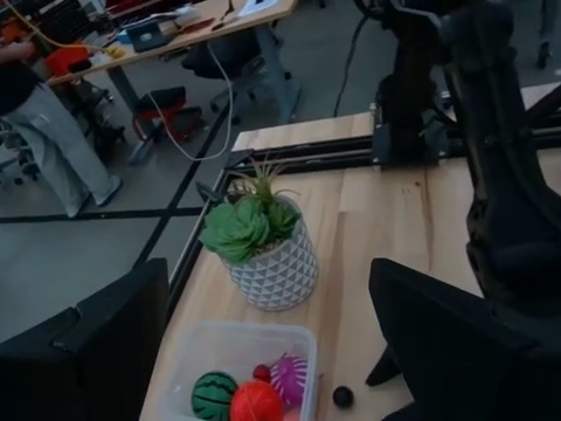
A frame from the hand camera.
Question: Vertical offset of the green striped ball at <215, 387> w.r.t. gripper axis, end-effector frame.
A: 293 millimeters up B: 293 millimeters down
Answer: B

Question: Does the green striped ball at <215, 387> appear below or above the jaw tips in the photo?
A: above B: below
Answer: B

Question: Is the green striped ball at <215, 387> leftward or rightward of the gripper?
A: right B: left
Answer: B

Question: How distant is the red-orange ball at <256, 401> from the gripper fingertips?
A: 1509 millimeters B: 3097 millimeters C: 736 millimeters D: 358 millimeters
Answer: D

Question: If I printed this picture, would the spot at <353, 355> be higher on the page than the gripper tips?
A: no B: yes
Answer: A

